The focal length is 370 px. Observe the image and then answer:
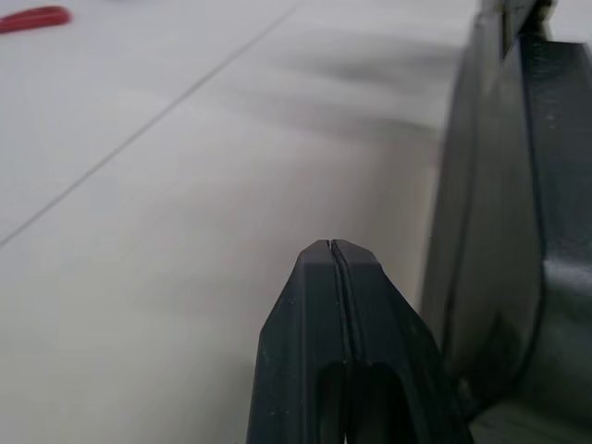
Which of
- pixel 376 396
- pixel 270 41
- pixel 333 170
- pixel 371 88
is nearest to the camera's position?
pixel 376 396

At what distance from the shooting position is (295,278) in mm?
76

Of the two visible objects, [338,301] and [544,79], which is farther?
[544,79]

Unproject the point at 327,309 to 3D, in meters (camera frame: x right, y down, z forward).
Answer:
(0.006, 0.015, 0.064)

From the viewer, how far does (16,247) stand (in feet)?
0.621

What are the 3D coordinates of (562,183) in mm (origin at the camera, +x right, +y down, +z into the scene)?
(52, -8, 70)

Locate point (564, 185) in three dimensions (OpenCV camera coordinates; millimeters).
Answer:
(52, -7, 70)

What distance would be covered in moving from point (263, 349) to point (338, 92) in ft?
0.762

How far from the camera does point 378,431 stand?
6.0 centimetres

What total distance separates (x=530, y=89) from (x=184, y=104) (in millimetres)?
237

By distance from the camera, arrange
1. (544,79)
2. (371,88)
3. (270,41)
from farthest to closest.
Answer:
1. (270,41)
2. (371,88)
3. (544,79)

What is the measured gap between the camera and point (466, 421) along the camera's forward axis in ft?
0.197

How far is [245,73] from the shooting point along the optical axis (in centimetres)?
29.6

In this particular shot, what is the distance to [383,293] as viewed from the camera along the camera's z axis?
0.068 meters

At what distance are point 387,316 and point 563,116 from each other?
64 mm

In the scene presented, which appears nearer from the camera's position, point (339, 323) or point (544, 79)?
point (339, 323)

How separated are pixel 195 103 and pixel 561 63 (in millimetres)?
234

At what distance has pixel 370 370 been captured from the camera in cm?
5.7

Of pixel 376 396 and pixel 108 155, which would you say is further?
pixel 108 155

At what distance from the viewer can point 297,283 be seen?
2.88 inches

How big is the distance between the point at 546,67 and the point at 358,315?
0.086 meters

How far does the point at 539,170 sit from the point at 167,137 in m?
0.225

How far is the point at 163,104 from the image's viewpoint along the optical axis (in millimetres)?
275
